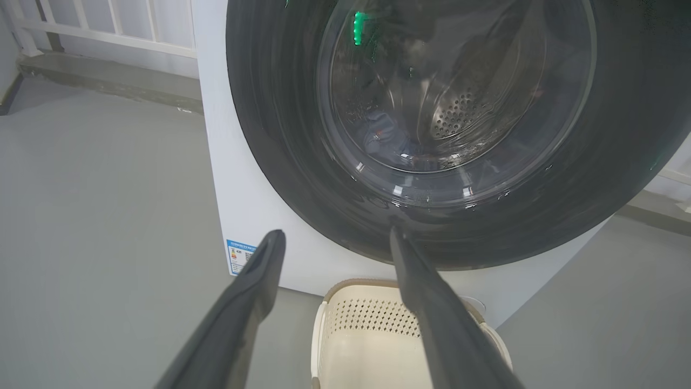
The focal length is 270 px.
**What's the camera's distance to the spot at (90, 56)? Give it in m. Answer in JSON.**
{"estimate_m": 1.068}

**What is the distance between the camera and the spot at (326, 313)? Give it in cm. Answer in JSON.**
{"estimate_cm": 42.7}

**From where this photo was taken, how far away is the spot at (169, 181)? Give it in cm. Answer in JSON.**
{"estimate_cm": 74.0}

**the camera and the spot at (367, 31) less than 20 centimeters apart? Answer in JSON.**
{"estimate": false}

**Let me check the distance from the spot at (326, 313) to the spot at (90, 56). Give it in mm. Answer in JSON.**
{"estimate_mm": 1458}

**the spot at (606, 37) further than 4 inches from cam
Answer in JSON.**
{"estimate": true}

